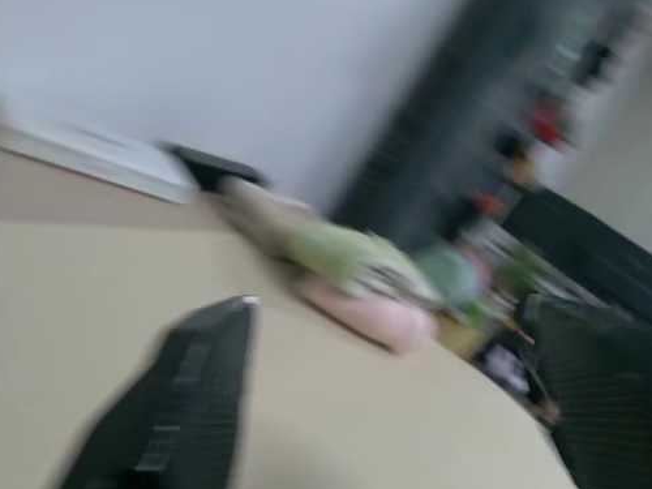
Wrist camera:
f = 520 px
Identify the one closer to the camera: the spot at pixel (4, 111) or the spot at pixel (573, 311). -> the spot at pixel (573, 311)
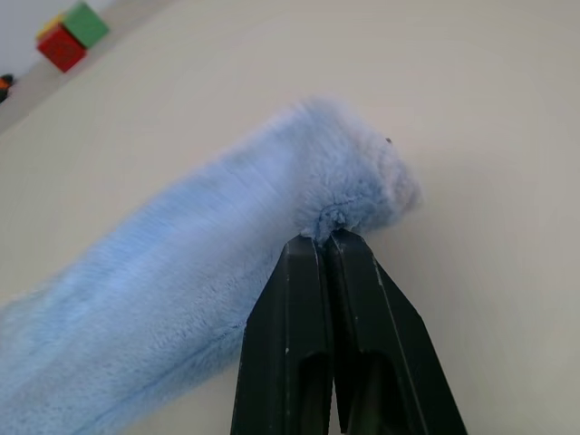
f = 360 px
Identify the one closer to the camera: the spot at pixel (195, 333) or the spot at pixel (391, 295). -> the spot at pixel (391, 295)
